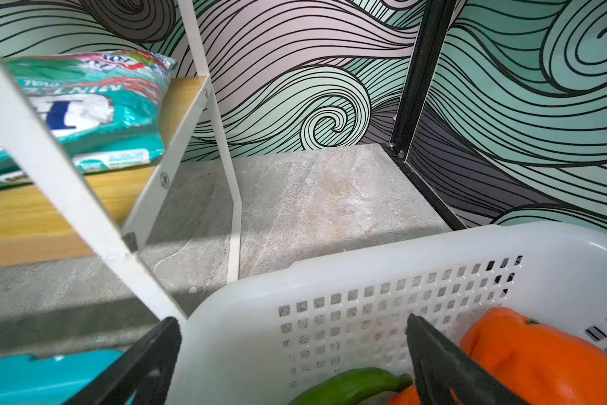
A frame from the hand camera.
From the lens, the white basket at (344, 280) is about 0.125 m away.
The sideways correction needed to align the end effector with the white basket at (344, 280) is 0.030 m right.
